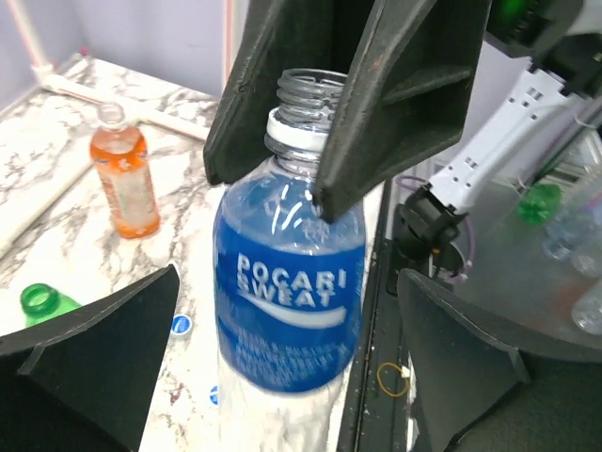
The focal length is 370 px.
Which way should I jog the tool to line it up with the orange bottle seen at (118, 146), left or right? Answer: left
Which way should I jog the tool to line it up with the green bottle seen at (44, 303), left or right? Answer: left
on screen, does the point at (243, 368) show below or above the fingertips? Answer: below
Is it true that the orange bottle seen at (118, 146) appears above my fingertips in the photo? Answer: yes
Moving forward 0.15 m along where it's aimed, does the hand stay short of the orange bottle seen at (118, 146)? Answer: yes
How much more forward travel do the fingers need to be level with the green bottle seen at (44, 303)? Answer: 8.5 cm
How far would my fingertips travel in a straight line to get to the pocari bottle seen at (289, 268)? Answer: 4.2 cm
